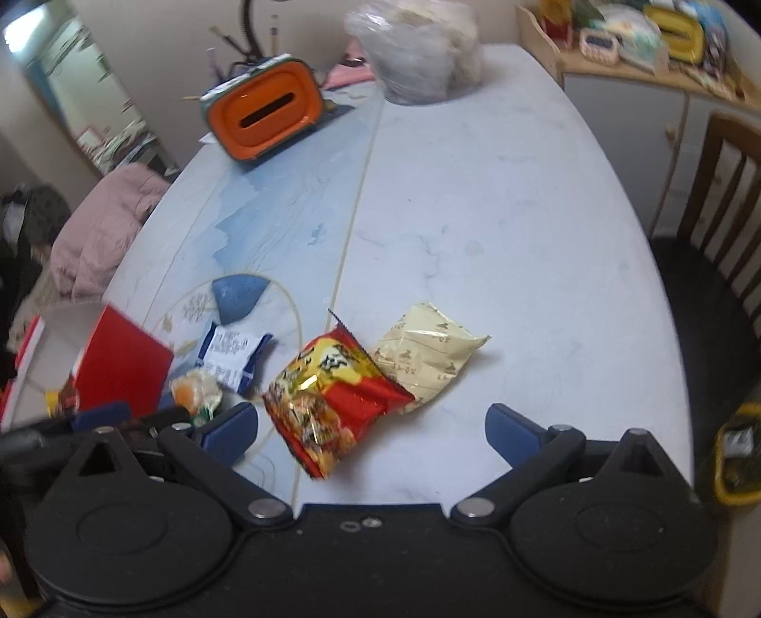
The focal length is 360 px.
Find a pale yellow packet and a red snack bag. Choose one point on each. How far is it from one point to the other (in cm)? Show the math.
Pale yellow packet: pixel (426, 348), depth ≈ 24.2 cm
Red snack bag: pixel (326, 400), depth ≈ 22.0 cm
Gap across the image ≈ 7.4 cm
Depth gap = 24.2 − 22.0 = 2.2 cm
Total distance = √(gap across the image² + depth gap²) = √(7.4² + 2.2²) = 7.7 cm
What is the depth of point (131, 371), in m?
0.301
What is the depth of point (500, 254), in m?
0.305
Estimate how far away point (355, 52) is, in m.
0.690
